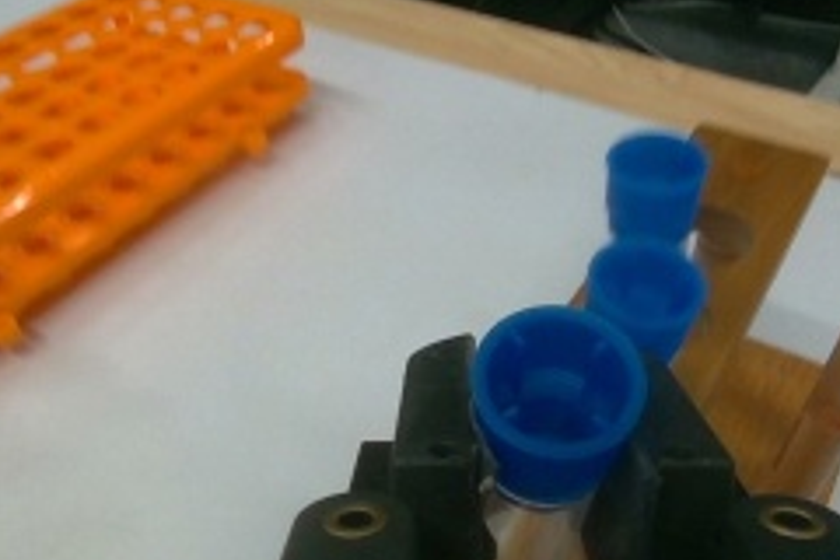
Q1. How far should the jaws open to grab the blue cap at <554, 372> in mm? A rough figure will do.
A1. The blue cap at <554, 372> measures 18 mm across.

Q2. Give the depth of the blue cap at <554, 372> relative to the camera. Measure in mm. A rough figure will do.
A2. The distance from the camera to the blue cap at <554, 372> is 89 mm.

